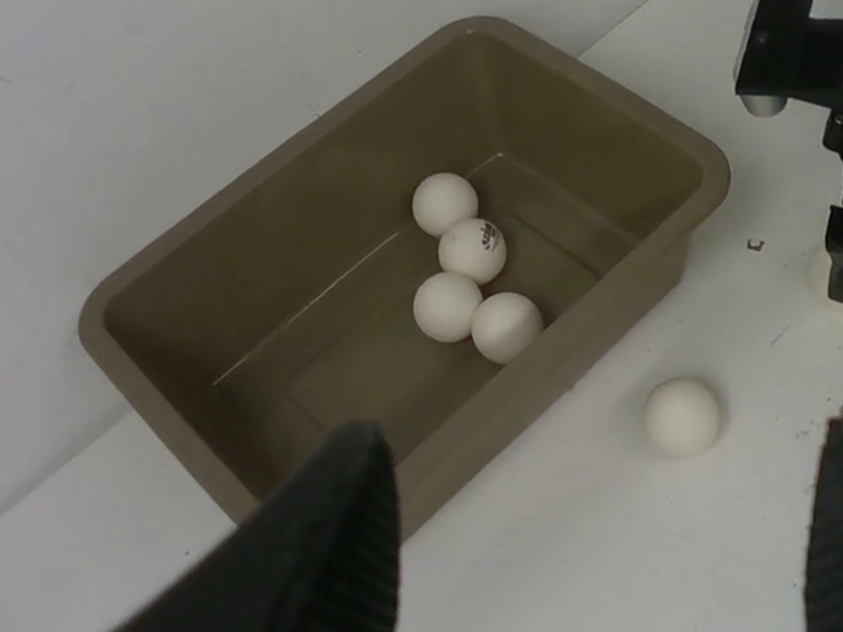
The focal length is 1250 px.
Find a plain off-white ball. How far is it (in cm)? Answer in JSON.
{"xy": [683, 417], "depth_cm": 62.5}
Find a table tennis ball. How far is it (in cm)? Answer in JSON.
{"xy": [449, 295], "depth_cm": 69.5}
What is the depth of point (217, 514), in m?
0.674
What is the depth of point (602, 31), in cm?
88.1
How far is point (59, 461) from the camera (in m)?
0.717
